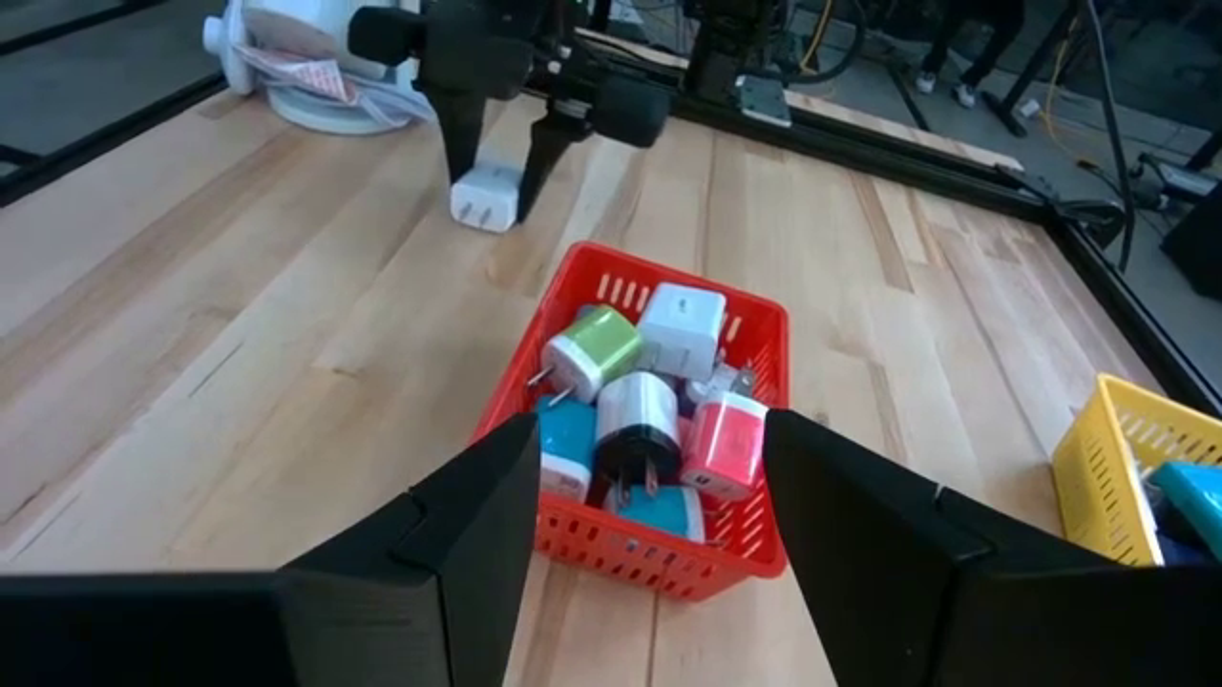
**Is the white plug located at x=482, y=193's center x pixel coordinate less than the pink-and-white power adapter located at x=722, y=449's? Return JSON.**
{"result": "yes"}

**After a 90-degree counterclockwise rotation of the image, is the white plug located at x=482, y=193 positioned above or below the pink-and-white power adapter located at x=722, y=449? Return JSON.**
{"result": "below"}

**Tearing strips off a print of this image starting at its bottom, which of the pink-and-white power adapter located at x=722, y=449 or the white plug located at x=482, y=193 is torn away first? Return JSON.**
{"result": "the pink-and-white power adapter"}

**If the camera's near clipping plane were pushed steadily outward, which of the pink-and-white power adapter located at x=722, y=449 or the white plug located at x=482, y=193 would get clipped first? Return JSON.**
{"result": "the pink-and-white power adapter"}

